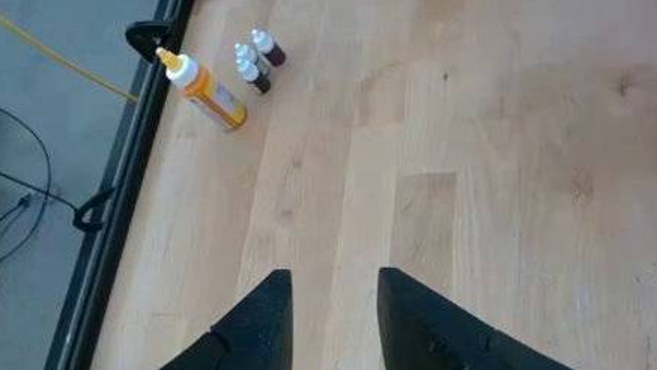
1. In the image from the wrist camera, what shift lines the gripper up on the white cap seen at [263, 42], in inches?
left: 1.4 inches and up: 1.5 inches
2. What distance separates the orange bottle from the camera, in inches?
18.3 inches
3. Where does the orange bottle sit laterally compared with the fingertips, in inches?
left: 3.6 inches
4. gripper pushed 20 inches where it points... still short of the white cap seen at [263, 42]?
no
